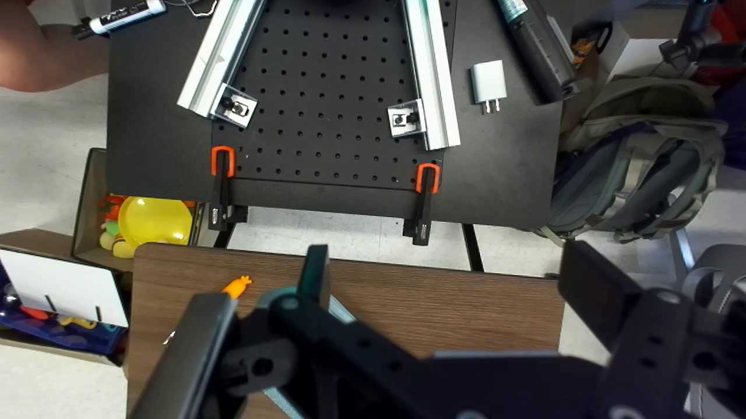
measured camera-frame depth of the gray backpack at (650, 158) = 0.962 metres
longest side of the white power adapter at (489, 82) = 0.066 metres
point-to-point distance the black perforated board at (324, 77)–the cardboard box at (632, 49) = 0.772 metres
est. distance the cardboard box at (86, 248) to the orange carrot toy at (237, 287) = 0.686 metres
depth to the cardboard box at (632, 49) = 0.959 metres
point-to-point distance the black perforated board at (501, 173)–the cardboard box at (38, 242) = 1.226 metres
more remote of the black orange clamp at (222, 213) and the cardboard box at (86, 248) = The cardboard box
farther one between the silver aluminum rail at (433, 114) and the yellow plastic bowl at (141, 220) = The yellow plastic bowl
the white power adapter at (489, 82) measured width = 0.044 metres
